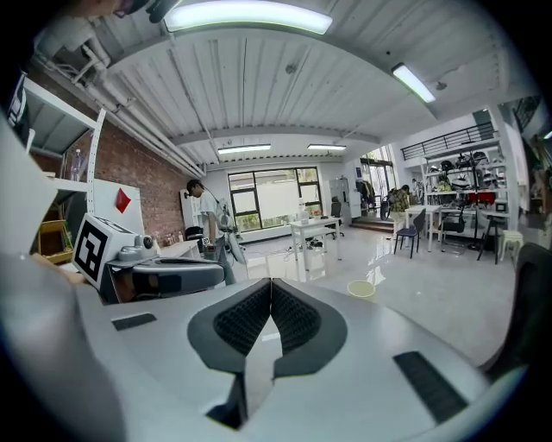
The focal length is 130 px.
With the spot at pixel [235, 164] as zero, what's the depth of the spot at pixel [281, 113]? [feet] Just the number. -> -6.8
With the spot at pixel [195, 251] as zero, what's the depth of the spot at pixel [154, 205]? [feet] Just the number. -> -1.4
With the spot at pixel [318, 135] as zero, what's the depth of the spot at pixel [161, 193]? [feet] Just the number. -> -2.0
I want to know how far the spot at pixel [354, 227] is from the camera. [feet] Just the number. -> 14.5
